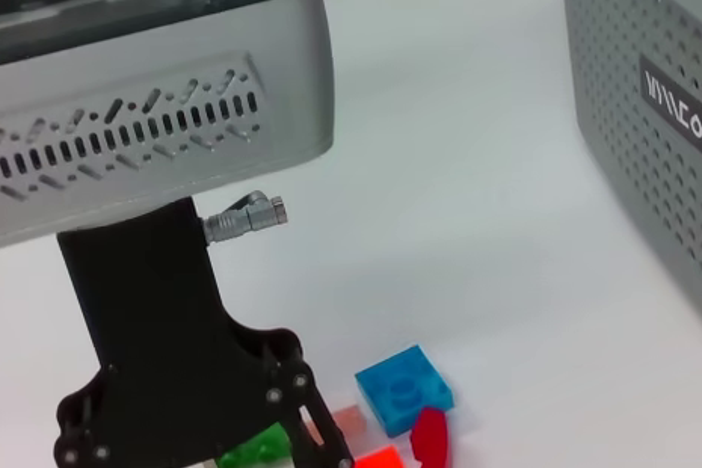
Q: To get the green block at pixel (266, 447) over to the blue square block at pixel (403, 385), would it have to go right or left in the image?
A: right
Q: For grasp planning: is the width of the blue square block at pixel (403, 385) less than 1 cm?
A: no
